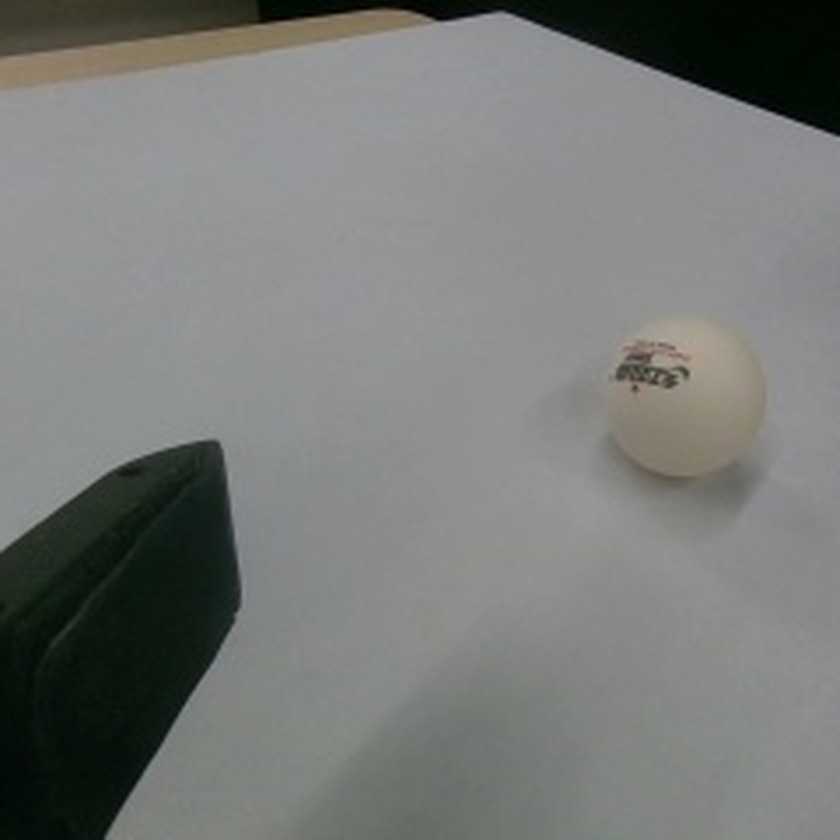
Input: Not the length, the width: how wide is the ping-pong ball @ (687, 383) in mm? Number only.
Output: 37
